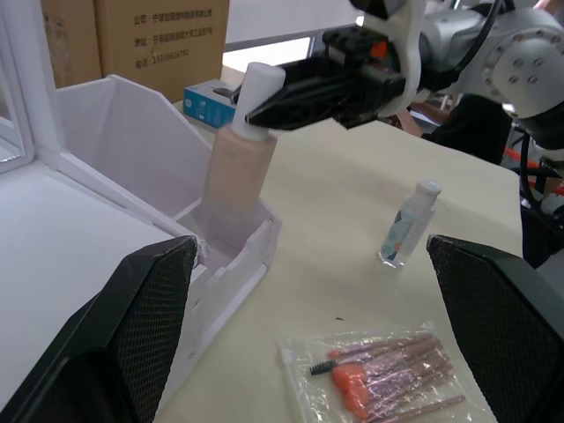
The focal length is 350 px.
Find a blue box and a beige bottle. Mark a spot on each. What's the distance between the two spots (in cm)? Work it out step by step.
Blue box: at (208, 105), depth ~ 54.4 cm
Beige bottle: at (243, 145), depth ~ 23.6 cm
Offset in the image plane ~ 14.7 cm
Depth offset = 54.4 - 23.6 = 30.8 cm
Total distance = sqrt(offset in the image plane**2 + depth offset**2) = sqrt(14.7**2 + 30.8**2) = 34.1 cm
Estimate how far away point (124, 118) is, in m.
0.306
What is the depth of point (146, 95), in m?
0.294
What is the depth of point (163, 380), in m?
0.073
